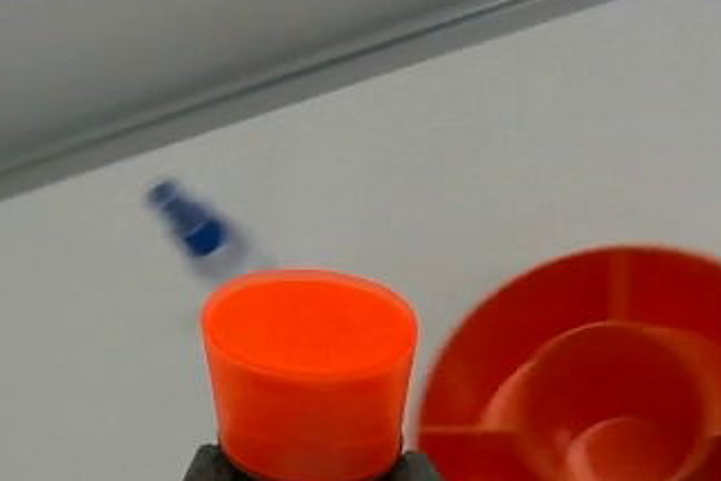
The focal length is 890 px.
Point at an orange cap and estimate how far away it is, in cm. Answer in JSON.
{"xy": [306, 345], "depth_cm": 11.6}
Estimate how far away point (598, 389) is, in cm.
31.7
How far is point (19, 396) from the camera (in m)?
0.542
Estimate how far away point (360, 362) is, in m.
0.115
